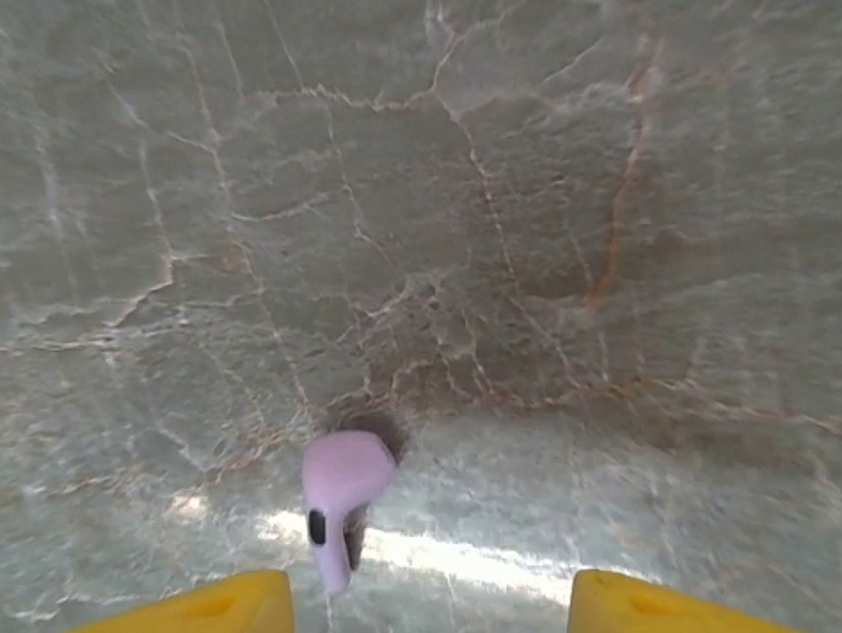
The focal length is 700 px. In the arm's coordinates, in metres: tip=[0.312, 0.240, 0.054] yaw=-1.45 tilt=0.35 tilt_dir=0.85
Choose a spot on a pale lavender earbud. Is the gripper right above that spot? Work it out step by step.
Pale lavender earbud: pixel (347, 464)
Where the gripper would land: (475, 496)
Offset right in the picture ≈ -0.021 m
Offset up in the picture ≈ 0.009 m
Picture right, in the arm's axes = (cos(yaw), sin(yaw)) = (cos(-1.45), sin(-1.45)) = (0.121, -0.993)
Picture up, in the arm's axes = (-sin(yaw), cos(yaw)) = (0.993, 0.121)
Move = offset right * picture right + offset up * picture up = -0.021 * (0.121, -0.993) + 0.009 * (0.993, 0.121) = (0.006, 0.022) m
New position = tip + move = (0.312, 0.240) + (0.006, 0.022) = (0.318, 0.262) m
Length of the move = sqrt(0.006^2 + 0.022^2) = 0.023 m
Lined up (within 0.02 m)? 0.023 >= 0.02, so no
